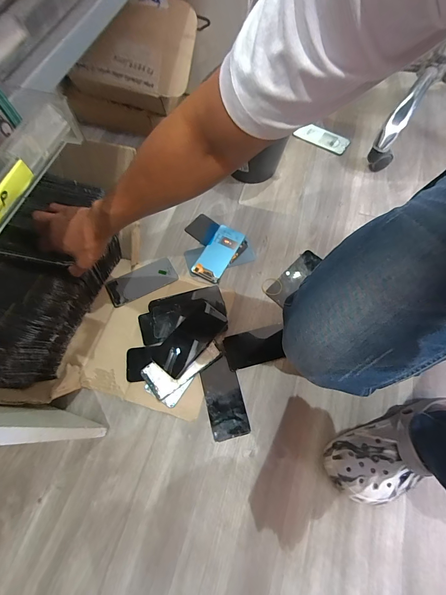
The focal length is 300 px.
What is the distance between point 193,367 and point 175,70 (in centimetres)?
71.0

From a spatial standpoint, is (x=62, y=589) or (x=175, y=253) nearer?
(x=62, y=589)

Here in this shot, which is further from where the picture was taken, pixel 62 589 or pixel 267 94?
pixel 62 589

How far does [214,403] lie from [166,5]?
35.05 inches

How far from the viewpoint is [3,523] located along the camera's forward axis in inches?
19.56

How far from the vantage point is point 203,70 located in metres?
0.861

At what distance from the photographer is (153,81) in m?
0.731

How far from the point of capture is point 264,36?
0.206 m

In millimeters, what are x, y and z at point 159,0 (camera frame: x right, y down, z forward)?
(-144, -677, 676)

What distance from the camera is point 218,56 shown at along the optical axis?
833 mm

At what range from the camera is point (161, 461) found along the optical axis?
0.529 metres

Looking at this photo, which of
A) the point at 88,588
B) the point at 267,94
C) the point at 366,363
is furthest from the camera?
the point at 88,588

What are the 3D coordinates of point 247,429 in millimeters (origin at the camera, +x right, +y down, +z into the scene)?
(45, 247, 554)

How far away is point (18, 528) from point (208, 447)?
1.088 feet

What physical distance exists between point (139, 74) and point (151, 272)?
1.614 feet

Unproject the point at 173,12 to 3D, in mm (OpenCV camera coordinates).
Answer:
(-116, -663, 688)

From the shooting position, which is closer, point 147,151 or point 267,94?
point 267,94

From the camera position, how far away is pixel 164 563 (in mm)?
461

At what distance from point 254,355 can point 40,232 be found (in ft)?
1.514

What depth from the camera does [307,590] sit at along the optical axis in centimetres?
46.9

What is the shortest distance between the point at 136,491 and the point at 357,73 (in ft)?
2.030

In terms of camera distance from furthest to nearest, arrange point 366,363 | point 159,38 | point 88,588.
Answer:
point 159,38 → point 88,588 → point 366,363

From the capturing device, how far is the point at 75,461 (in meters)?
0.530
